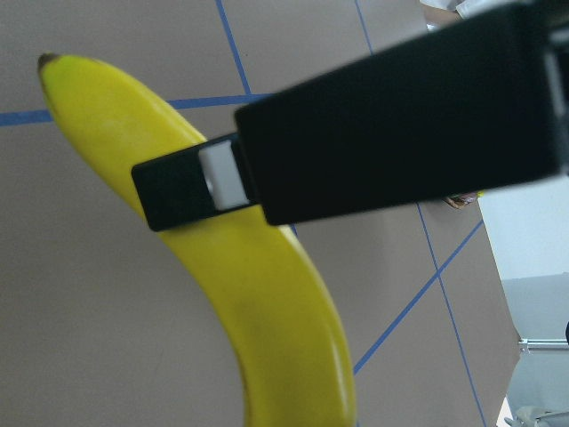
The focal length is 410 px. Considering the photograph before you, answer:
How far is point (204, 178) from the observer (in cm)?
11.4

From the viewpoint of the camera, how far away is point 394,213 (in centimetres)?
75.8

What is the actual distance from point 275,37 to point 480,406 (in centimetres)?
86.4

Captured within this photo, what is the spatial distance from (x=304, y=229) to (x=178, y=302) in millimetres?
215

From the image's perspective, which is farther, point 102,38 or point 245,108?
point 102,38

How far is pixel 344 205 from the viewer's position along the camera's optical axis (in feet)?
0.268

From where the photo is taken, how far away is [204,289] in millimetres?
134

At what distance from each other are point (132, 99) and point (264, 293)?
76 mm

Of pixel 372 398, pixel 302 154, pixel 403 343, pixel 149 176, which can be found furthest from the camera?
pixel 403 343

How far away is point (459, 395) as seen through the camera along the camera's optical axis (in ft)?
2.706

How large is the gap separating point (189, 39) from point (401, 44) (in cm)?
45.3

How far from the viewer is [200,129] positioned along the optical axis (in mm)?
454

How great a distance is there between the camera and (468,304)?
37.51 inches

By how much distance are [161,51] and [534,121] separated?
43.9 centimetres

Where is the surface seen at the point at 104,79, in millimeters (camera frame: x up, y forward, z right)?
(45, 137, -60)

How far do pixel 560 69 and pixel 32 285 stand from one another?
0.343 m

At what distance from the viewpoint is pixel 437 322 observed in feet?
2.665

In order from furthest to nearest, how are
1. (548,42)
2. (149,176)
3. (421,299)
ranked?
1. (421,299)
2. (149,176)
3. (548,42)

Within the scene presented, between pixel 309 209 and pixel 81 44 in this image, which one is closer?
pixel 309 209

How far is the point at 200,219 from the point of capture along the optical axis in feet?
0.390

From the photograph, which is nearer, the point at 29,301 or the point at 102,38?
the point at 29,301

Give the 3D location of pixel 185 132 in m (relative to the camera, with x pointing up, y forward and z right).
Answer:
(0.027, 0.135, -0.032)

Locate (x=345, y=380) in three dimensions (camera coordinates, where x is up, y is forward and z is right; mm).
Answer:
(-52, 129, 19)
